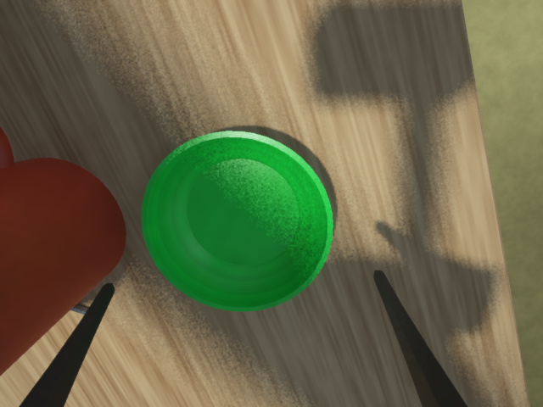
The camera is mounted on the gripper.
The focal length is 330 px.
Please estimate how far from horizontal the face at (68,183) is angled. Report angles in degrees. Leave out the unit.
90
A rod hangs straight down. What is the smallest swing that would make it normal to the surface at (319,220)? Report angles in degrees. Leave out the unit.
60
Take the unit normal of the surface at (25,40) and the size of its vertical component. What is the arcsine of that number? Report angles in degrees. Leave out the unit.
90
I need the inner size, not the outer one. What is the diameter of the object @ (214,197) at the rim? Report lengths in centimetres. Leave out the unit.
9.2
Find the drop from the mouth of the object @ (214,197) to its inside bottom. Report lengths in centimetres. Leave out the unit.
2.2
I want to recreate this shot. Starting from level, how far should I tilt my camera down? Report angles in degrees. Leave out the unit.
72
